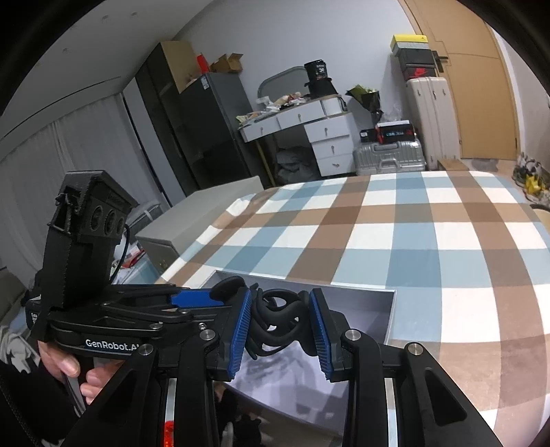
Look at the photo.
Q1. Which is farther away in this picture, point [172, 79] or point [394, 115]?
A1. Looks like point [172, 79].

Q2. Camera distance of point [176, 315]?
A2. Roughly 0.10 m from the viewpoint.

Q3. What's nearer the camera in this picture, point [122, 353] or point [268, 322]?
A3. Should be point [122, 353].

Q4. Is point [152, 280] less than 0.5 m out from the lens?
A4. no

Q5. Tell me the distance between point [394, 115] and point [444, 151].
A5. Around 0.45 m.

